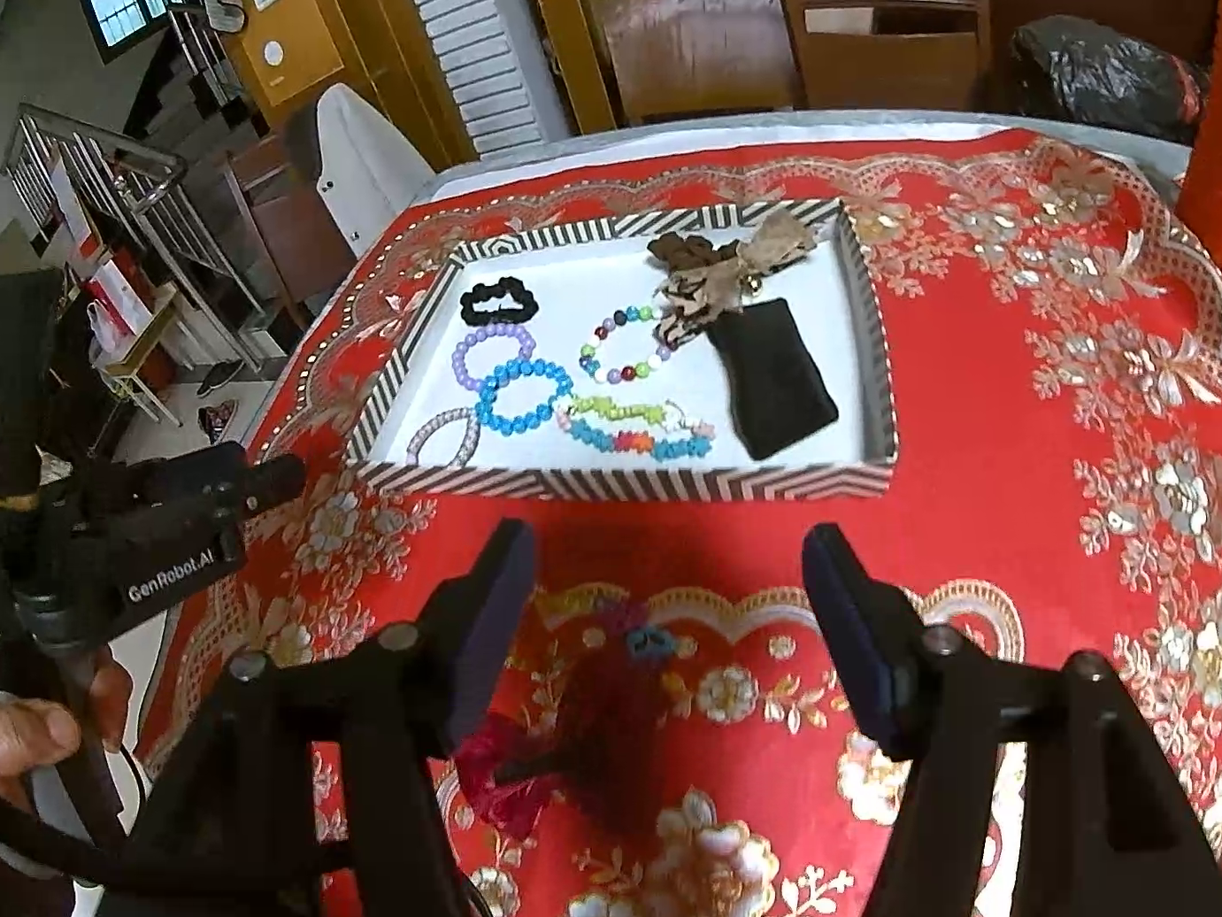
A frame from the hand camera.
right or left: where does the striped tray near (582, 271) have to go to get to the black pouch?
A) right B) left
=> A)
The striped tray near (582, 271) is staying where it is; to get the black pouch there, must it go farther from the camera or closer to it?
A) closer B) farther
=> B)
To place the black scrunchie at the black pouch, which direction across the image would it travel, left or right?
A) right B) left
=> A)
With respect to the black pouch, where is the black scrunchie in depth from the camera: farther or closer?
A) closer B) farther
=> B)
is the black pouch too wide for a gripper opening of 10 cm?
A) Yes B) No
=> B)
